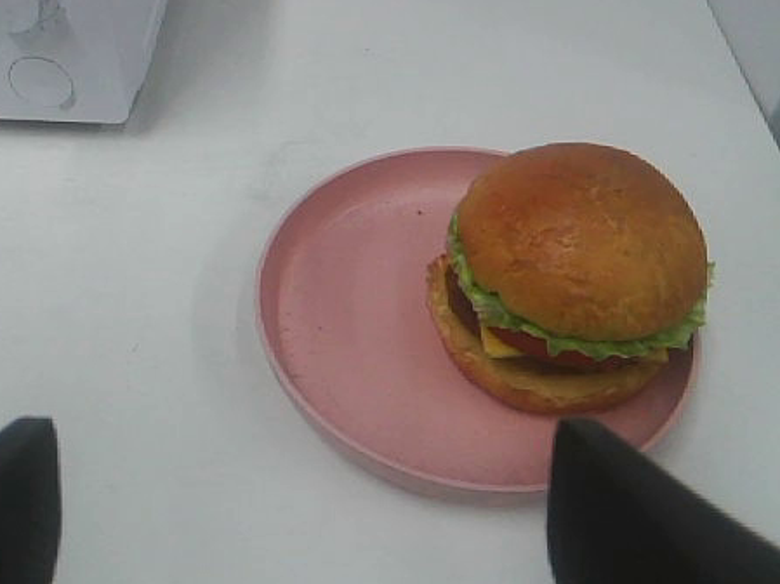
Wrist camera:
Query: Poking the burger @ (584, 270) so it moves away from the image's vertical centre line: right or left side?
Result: left
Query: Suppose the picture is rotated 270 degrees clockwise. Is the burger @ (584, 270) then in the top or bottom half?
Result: top
